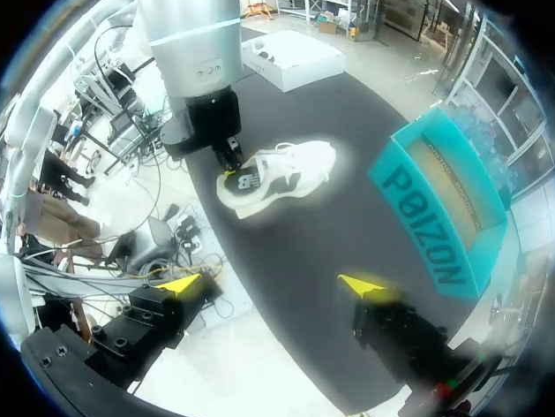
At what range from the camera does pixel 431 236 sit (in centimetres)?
30.1

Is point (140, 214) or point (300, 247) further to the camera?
point (140, 214)

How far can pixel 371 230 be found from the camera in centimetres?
39.9

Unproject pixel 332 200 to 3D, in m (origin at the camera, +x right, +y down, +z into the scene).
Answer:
(0.130, -0.020, 0.430)

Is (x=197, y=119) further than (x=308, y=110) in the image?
No

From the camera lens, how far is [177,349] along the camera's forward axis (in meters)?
0.987

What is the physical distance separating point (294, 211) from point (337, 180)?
0.134 m

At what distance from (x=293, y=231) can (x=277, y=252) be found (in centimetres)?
6.0

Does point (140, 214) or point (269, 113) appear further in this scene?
point (140, 214)

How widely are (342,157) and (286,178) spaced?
19.2 cm

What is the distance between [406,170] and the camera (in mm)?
299

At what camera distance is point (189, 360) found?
3.129 ft

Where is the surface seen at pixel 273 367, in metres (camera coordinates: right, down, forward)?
(-0.019, 1.062, 0.915)

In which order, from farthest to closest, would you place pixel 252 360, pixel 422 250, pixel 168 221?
pixel 168 221, pixel 252 360, pixel 422 250

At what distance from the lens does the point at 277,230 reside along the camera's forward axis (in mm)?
423

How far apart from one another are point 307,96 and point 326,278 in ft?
1.813

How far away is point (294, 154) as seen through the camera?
1.244 ft

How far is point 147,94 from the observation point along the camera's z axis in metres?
1.820

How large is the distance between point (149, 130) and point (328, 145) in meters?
1.987

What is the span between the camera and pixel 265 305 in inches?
14.85

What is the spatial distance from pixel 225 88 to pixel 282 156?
0.197m

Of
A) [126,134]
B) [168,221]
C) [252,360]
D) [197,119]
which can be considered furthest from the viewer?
[126,134]

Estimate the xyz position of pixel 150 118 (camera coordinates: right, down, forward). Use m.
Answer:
(-1.433, -1.028, 1.575)
